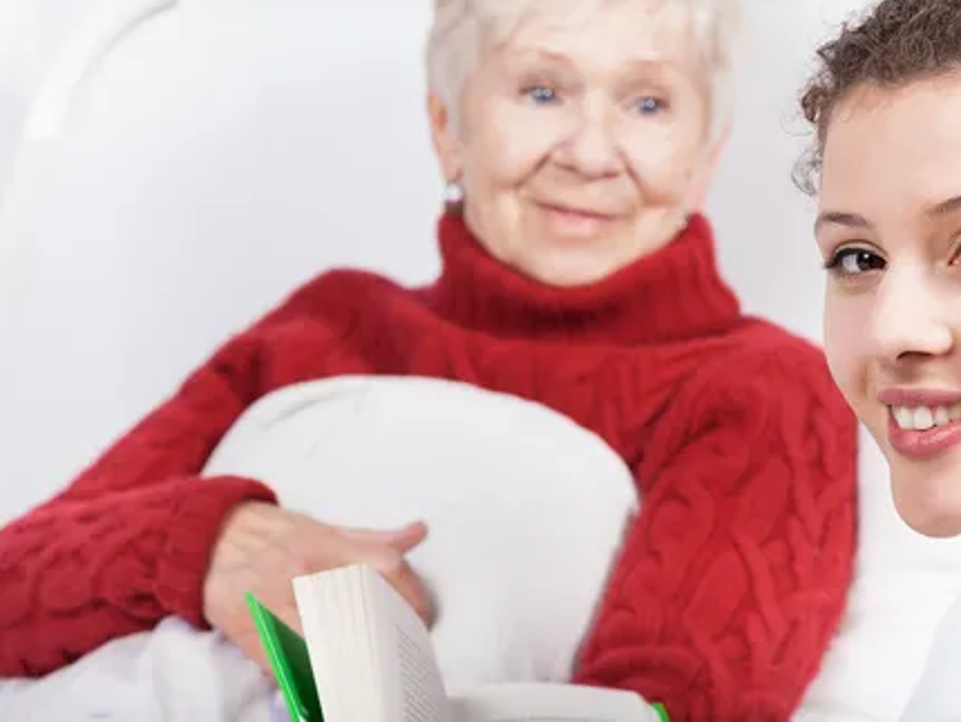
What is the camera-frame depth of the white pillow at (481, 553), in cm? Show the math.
Edge pixels: (256, 401), (568, 678)
Physical size across the line of sight ≈ 23.2 cm
Size in pixels = √((568 − 256)² + (678 − 401)²) = 417 px
Focal length ≈ 3290 px
Depth = focal length × physical size / size in pixels = 3290 × 23.2 / 417 = 183.0 cm
